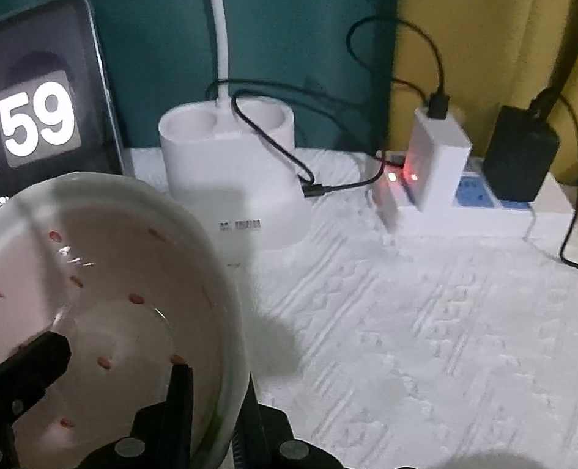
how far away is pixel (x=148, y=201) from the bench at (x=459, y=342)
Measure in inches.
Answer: 7.7 inches
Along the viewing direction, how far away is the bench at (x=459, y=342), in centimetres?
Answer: 21.3 centimetres
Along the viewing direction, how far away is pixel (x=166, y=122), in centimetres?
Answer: 23.5 centimetres
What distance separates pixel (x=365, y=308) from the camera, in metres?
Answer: 0.227 metres
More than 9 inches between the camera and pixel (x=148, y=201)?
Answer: No
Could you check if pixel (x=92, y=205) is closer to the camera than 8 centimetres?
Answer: No
